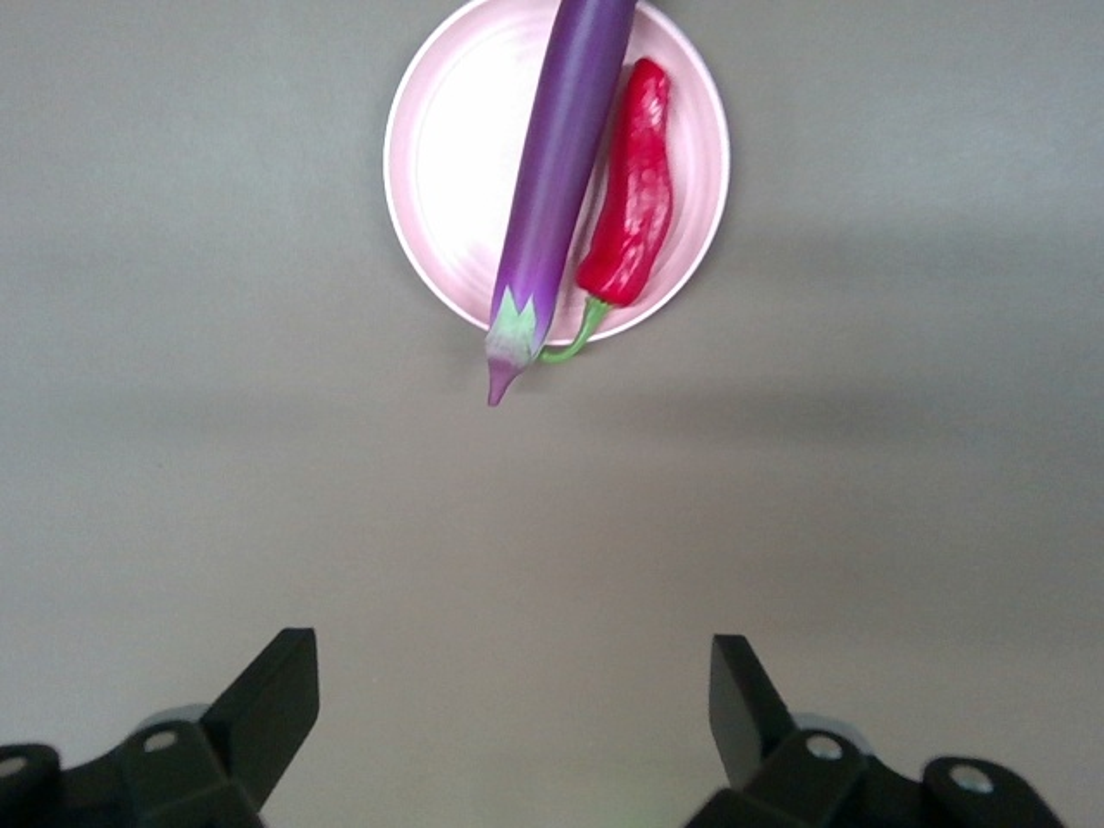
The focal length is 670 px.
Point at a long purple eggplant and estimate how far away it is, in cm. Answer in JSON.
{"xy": [589, 42], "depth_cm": 33.2}
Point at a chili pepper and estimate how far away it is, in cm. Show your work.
Location: (633, 219)
Edges: (591, 335), (670, 84)
Apparent size = √((670 - 591)² + (335 - 84)²) = 263 px
True size ≈ 14.3 cm
Distance from the camera = focal length · true size / apparent size = 670 · 14.3 / 263 = 36.4 cm
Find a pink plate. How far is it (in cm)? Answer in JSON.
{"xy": [457, 121], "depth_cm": 39.3}
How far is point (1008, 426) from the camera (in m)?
0.433
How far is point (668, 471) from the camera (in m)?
0.458
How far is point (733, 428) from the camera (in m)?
0.446
